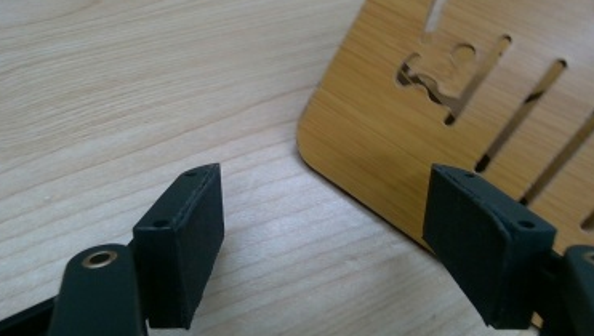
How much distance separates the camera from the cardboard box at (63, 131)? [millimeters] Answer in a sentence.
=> I'd need a view that shows the cardboard box, and this one doesn't.
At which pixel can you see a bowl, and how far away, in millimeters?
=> I'd need a view that shows the bowl, and this one doesn't.
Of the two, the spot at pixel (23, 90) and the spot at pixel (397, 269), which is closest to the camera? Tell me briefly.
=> The spot at pixel (397, 269), by the look of it.
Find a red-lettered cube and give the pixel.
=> There isn't a red-lettered cube in this view.
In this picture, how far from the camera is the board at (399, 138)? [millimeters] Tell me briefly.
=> Around 114 millimetres.
